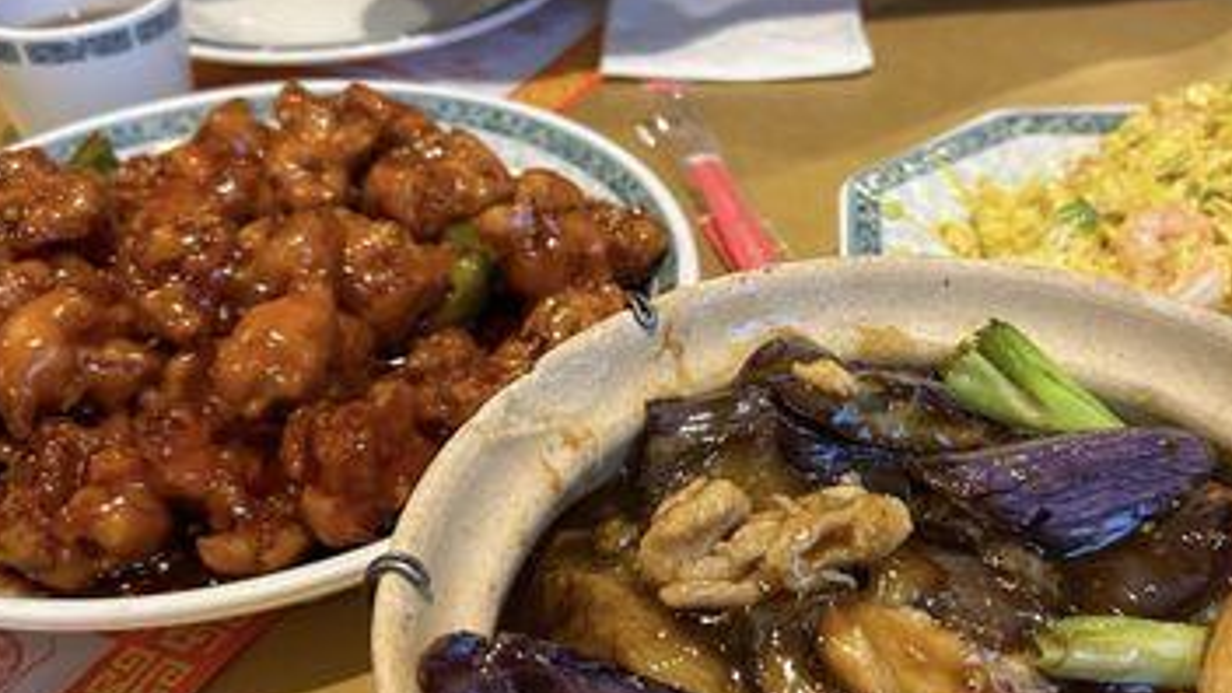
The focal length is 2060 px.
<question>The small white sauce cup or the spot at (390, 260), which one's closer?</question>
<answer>Between the spot at (390, 260) and the small white sauce cup, the one more in the foreground is the spot at (390, 260).</answer>
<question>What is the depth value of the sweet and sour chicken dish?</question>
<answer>The depth of the sweet and sour chicken dish is 61.6 cm.</answer>
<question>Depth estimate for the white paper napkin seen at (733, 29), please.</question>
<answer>Along the camera's viewing axis, the white paper napkin seen at (733, 29) is 86.5 cm out.</answer>
